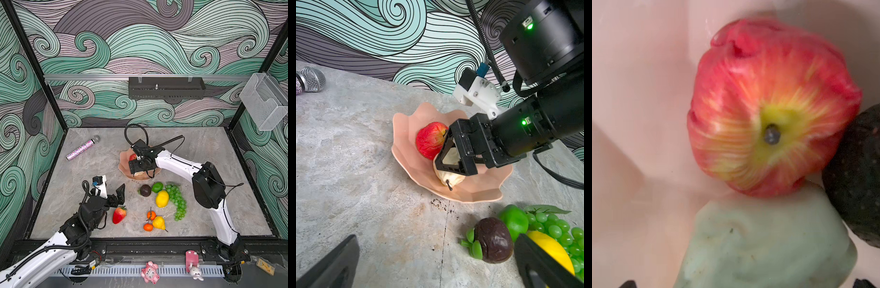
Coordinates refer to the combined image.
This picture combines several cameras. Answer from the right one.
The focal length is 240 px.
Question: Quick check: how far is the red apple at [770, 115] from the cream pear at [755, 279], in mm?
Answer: 54 mm

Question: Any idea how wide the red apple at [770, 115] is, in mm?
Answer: 59 mm

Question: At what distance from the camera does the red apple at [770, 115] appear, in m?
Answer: 0.079 m

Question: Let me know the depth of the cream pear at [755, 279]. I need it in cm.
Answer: 8.4 cm

